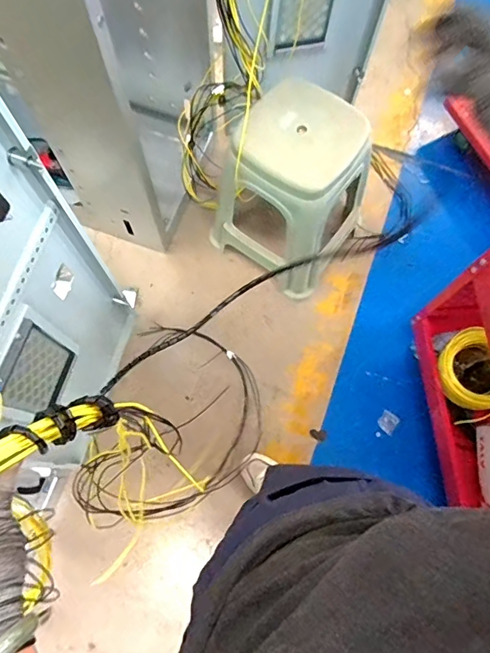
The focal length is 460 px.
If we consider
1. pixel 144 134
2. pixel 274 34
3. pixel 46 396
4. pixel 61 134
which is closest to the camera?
pixel 46 396

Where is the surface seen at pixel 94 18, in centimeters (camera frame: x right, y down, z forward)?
(-25.0, -51.2, 76.2)

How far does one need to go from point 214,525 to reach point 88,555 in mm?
349

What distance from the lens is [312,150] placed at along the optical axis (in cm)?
116.3

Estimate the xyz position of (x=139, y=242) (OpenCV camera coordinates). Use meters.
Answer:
(-0.360, -0.287, 1.562)

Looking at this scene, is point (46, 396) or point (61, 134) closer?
point (46, 396)

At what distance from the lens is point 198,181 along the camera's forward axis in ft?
5.030

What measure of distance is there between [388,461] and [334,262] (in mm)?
670

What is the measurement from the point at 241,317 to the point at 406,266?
61.9 centimetres

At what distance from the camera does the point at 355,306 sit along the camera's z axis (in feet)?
5.101

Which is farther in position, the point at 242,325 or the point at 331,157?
the point at 242,325

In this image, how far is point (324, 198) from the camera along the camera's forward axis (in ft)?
3.664

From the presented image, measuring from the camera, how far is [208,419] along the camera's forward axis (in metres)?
1.295

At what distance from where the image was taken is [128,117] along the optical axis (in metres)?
0.975

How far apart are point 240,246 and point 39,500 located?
946 mm

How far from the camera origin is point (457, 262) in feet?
5.219

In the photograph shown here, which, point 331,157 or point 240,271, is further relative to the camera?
point 240,271

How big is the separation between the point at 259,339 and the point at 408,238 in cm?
66.0

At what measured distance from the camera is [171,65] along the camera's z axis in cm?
152.5

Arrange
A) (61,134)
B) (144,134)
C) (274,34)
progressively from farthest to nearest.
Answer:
(144,134) → (274,34) → (61,134)

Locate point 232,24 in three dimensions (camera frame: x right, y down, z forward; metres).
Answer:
(-0.025, -0.631, 0.957)

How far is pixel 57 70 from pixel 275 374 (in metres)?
0.964

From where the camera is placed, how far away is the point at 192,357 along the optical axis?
1.422 m
